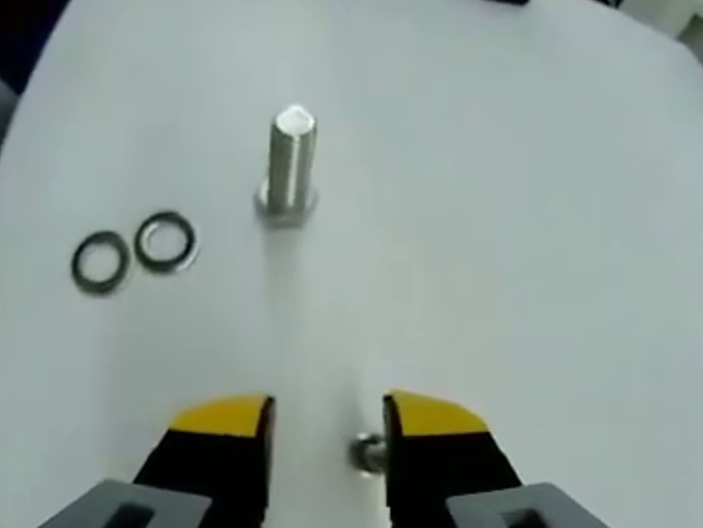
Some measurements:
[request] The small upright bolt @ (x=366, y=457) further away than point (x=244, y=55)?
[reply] No
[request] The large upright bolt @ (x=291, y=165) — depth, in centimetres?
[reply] 16.9 cm
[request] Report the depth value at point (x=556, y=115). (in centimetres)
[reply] 30.2 cm
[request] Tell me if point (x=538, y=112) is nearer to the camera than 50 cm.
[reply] Yes
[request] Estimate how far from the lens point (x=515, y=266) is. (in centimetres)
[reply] 22.7 cm
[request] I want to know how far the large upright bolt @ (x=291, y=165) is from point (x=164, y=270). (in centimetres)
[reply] 8.3 cm
